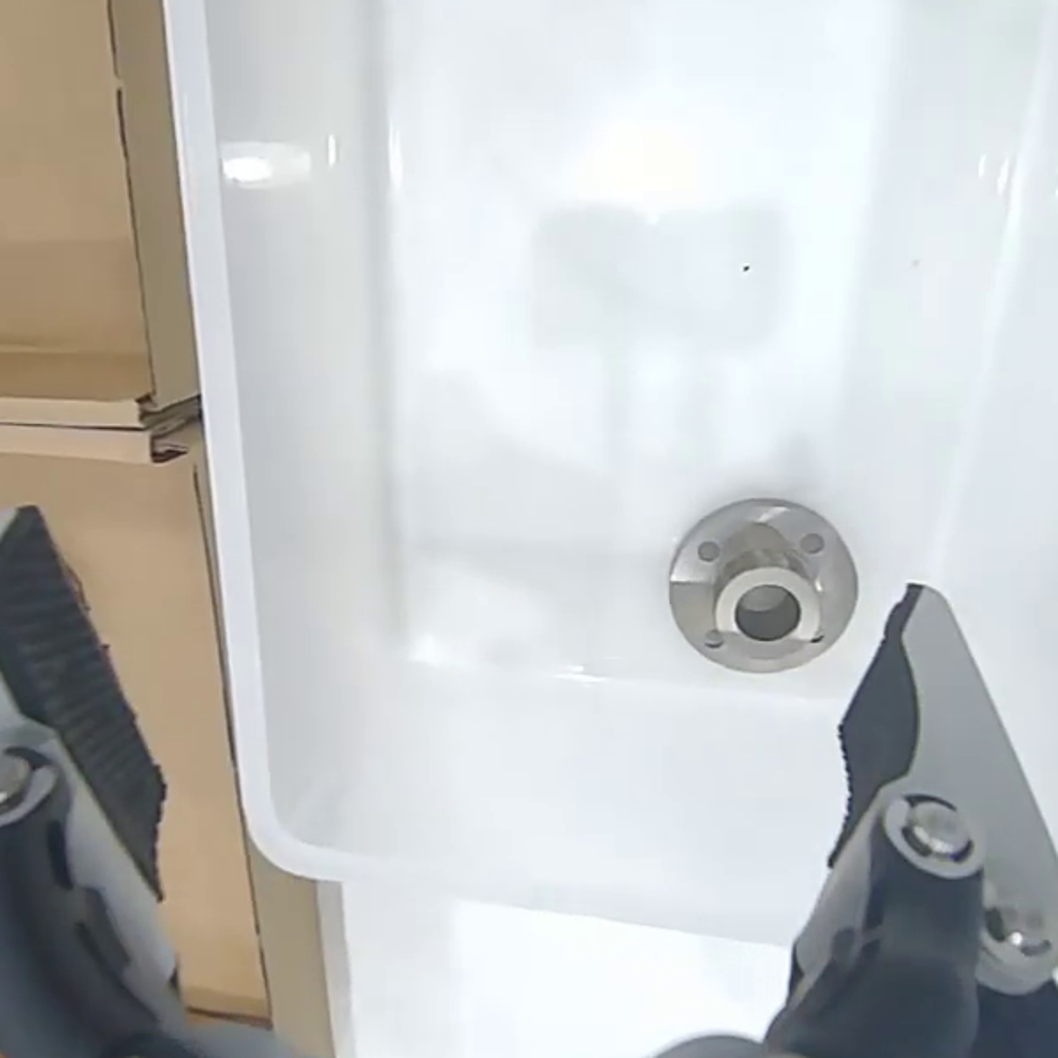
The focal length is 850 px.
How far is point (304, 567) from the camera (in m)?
0.28
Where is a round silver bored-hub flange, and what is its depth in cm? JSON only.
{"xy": [763, 580], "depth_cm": 24.1}
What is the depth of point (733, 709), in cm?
28.4
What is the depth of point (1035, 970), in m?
0.08
